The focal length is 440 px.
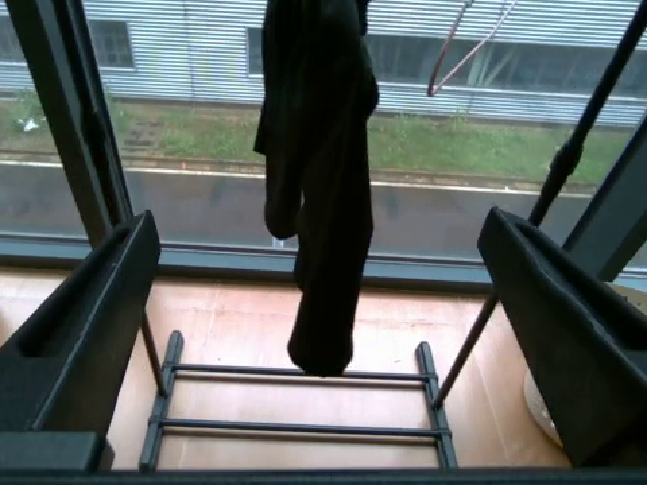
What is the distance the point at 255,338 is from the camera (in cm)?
139.9

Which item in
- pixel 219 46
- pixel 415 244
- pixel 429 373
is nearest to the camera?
pixel 219 46

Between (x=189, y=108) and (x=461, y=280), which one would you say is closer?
(x=189, y=108)

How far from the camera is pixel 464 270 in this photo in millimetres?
1616

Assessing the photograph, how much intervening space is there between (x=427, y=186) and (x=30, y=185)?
1.289m

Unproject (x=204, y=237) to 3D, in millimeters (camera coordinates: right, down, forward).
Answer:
(-428, -18, 1548)

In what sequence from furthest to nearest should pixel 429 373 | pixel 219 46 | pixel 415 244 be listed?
pixel 415 244
pixel 429 373
pixel 219 46

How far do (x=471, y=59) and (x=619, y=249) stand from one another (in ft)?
2.310

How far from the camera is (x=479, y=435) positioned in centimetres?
121.8

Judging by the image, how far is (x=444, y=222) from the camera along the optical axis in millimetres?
1554

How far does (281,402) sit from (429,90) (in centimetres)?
94.9

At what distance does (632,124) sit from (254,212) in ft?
3.727

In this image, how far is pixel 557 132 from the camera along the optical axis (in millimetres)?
1321

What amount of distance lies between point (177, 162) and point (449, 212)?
35.61 inches

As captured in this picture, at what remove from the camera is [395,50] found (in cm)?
111.4

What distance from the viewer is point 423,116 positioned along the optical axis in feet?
4.126

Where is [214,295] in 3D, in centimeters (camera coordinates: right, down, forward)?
(-38.1, 18.5, 151.7)

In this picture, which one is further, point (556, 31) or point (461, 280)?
point (461, 280)

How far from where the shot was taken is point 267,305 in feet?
4.936

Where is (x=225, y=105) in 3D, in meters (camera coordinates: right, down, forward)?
(-0.272, -0.380, 1.199)

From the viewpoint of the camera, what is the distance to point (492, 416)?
1.261 m

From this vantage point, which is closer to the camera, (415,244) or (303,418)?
(303,418)

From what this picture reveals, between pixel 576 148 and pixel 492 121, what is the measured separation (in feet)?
2.051
